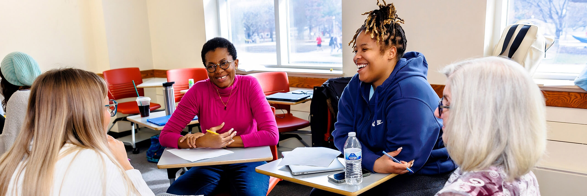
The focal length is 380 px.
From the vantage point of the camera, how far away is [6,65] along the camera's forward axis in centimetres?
242

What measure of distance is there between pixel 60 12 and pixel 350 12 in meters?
3.53

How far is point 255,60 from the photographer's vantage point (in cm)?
479

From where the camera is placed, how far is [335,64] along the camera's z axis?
4.08 metres

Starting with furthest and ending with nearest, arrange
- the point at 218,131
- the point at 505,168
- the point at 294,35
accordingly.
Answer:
the point at 294,35, the point at 218,131, the point at 505,168

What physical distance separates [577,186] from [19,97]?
11.8 ft

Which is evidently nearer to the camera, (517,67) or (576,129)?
(517,67)

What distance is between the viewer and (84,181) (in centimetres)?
106

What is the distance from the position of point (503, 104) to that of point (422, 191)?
688 millimetres

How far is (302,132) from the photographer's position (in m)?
3.69

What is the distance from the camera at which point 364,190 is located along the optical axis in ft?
4.60

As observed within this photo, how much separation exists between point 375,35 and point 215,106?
3.44 ft

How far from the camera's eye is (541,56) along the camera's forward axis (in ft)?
8.50

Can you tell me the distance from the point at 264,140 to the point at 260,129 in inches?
5.8

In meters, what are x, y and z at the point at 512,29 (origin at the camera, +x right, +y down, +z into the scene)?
(1.57, -0.49, 2.69)

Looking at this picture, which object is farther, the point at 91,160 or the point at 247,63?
the point at 247,63

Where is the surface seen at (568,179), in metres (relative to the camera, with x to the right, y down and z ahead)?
(1.89, 0.56, 2.59)

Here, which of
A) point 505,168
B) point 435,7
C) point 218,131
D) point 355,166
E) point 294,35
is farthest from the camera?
point 294,35

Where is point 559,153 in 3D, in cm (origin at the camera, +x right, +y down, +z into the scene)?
(186, 39, 263)

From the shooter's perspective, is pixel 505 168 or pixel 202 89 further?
pixel 202 89

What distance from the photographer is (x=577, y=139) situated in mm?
2535

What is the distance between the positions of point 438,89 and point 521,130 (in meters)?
2.22

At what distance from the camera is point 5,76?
7.92 feet
